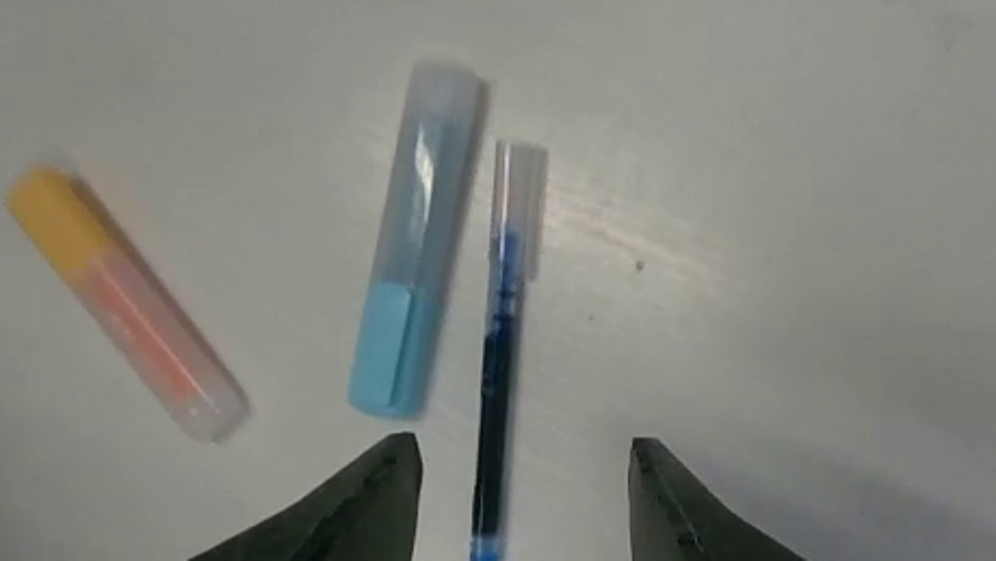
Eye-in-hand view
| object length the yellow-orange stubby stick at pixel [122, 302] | 0.121 meters |
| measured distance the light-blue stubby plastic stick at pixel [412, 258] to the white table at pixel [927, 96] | 0.167 meters |
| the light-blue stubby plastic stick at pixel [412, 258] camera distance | 0.281 meters |
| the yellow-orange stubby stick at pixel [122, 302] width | 0.026 meters |
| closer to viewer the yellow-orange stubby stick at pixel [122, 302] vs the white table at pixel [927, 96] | the white table |
